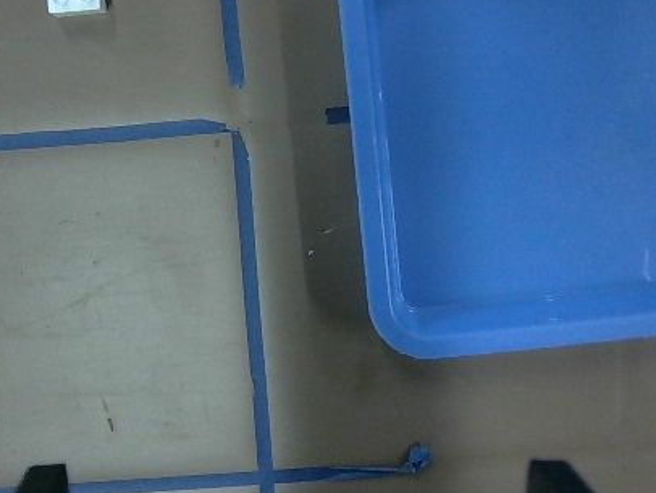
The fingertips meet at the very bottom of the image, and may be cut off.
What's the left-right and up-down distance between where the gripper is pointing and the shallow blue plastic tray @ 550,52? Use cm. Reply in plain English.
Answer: The end effector points straight at the shallow blue plastic tray @ 550,52 after shifting 18.0 cm right and 11.8 cm up.
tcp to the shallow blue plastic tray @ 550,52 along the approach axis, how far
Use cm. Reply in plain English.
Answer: Projected onto the approach axis, the distance from the fingertips to the shallow blue plastic tray @ 550,52 comes to 32.1 cm.
